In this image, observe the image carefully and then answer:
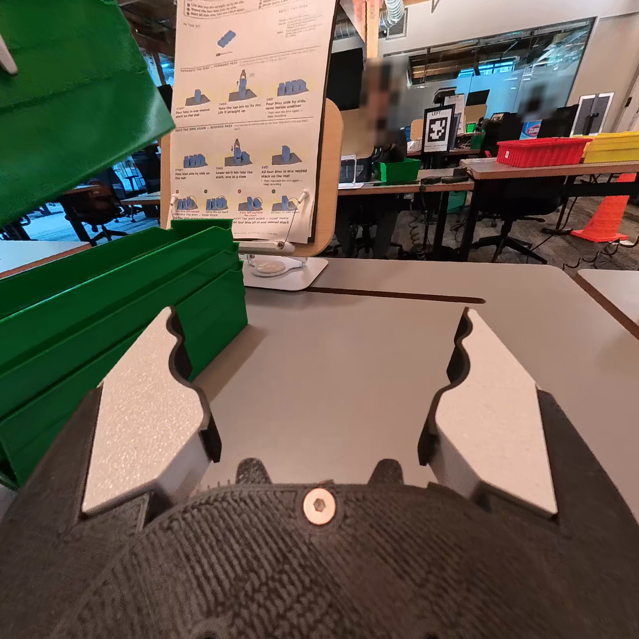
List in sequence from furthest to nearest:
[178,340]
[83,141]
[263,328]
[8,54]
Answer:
[263,328] → [83,141] → [8,54] → [178,340]

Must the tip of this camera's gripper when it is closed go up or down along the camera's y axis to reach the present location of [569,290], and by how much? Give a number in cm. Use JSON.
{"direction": "up", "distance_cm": 3.3}

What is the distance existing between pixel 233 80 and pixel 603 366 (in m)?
0.656

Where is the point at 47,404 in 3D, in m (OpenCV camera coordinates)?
(-0.192, 0.060, 0.189)

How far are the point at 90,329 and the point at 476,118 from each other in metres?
5.478

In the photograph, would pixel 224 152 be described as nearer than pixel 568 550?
No

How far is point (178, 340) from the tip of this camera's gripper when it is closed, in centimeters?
7.8

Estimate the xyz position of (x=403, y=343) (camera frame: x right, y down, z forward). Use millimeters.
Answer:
(114, 32, 362)

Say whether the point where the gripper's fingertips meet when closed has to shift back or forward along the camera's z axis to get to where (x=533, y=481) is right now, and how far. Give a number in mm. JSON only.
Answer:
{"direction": "back", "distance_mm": 95}

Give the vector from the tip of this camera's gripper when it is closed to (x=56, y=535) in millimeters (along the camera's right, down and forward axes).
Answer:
(-48, 54, -104)

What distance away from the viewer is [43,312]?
18.2cm

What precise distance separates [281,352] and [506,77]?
7.281m

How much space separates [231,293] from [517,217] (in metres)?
2.308

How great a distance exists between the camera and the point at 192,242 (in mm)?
294

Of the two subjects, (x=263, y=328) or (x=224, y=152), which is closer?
(x=263, y=328)

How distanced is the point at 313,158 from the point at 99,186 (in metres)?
3.739

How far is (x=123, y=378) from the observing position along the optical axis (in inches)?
3.19

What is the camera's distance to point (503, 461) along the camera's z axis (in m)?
0.061

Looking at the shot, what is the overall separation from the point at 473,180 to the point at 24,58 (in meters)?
1.720

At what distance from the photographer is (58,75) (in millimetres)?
202

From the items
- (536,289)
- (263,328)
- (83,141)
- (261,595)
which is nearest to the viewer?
(261,595)

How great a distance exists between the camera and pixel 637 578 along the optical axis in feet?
0.147

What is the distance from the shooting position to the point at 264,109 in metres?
0.426

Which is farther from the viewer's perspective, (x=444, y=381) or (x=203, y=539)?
(x=444, y=381)

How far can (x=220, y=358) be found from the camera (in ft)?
1.194

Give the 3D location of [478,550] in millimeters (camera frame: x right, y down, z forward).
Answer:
(26, 38, 44)

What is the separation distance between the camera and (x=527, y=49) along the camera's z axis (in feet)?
15.438
